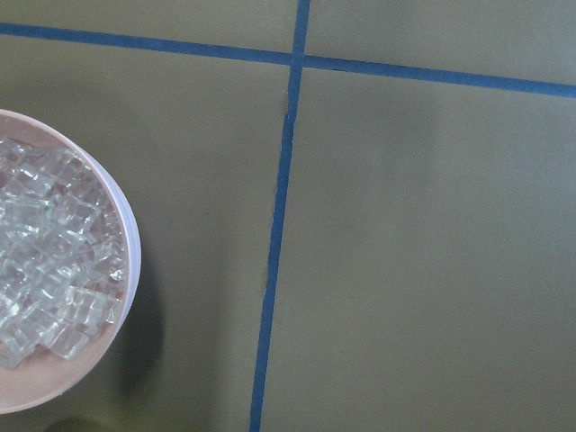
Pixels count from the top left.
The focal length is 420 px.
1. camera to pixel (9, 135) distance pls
about 0.302 m
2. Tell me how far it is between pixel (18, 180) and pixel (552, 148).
about 0.427 m
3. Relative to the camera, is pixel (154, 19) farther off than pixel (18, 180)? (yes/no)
yes
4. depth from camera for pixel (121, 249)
about 0.313 m
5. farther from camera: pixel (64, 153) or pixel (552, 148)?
pixel (552, 148)
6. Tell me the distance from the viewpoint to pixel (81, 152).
about 0.269 m
